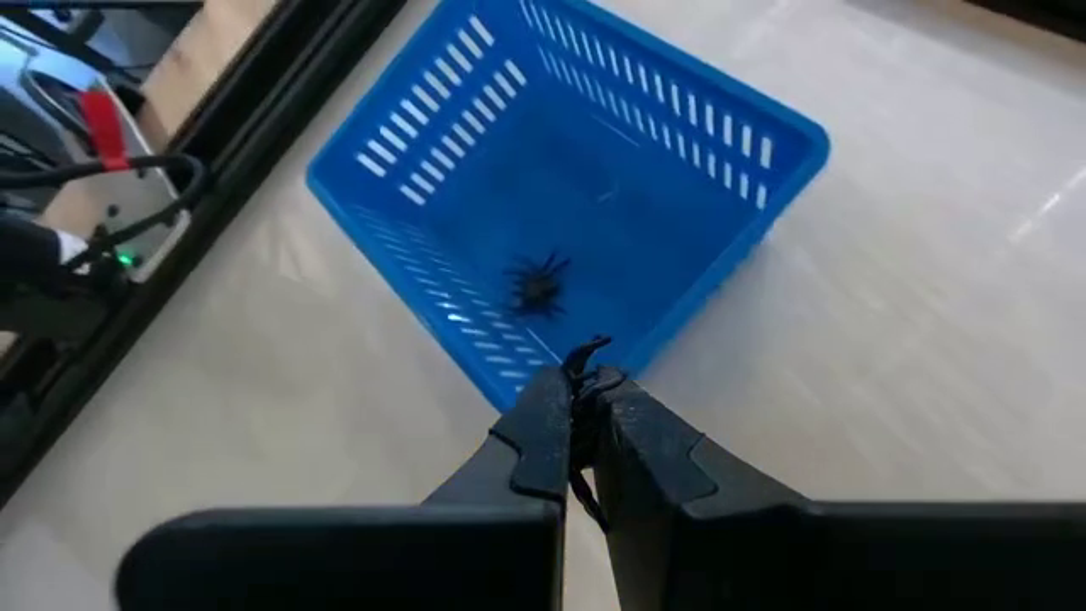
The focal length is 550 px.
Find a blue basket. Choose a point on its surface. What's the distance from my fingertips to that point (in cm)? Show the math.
Where the fingertips would meet: at (593, 397), depth ≈ 10.9 cm
Blue basket: at (545, 136), depth ≈ 24.2 cm
Ahead = object depth − fingertip depth = 24.2 − 10.9 = 13.3 cm
Right of the fingertips ≈ -0.8 cm
Down from the fingertips ≈ -9.1 cm
Total distance = √(ahead² + right² + down²) = √(13.3² + (-0.8)² + (-9.1)²) = 16.1 cm
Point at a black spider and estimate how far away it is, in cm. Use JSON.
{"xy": [537, 291], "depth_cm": 22.3}
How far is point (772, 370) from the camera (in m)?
0.185
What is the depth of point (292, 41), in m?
0.319
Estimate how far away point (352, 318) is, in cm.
26.5
